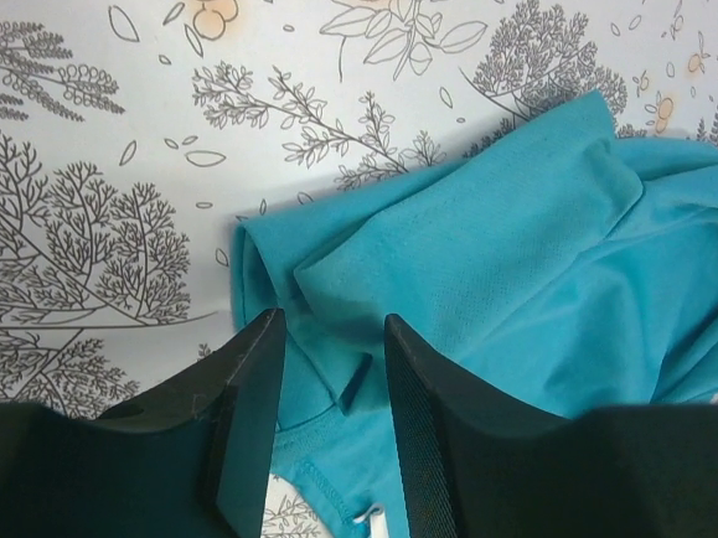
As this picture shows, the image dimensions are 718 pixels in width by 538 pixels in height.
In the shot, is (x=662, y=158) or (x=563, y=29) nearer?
(x=563, y=29)

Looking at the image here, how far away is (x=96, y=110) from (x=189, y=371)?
7.4 cm

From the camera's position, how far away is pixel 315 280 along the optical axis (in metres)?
0.147

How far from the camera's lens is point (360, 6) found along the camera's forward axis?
5.69 inches

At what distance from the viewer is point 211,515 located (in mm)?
68

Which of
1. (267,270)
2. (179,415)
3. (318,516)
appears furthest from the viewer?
(318,516)

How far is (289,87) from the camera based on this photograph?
14.3 cm

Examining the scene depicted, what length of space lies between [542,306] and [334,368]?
0.119 m

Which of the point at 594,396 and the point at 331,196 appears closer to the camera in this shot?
the point at 331,196

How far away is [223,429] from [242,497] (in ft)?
0.074

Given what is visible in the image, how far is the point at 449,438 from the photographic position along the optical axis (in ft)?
0.212

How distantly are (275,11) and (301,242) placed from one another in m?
0.066

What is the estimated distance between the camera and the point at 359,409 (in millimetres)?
175

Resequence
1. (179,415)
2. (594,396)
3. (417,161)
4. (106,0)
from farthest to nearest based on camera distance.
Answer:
(594,396) > (417,161) > (106,0) > (179,415)

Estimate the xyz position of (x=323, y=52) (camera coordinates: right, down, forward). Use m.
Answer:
(-0.011, -0.065, 0.144)

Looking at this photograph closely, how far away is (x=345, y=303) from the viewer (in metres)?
0.155

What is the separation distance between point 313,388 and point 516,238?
0.098 metres

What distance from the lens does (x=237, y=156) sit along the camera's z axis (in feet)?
0.469

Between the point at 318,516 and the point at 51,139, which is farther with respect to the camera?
the point at 318,516

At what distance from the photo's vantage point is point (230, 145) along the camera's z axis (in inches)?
5.53

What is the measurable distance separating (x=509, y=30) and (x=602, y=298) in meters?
0.150

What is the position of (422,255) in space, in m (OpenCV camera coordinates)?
(0.022, -0.005, 0.173)

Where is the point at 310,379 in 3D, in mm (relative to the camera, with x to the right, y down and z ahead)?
(-17, 40, 174)
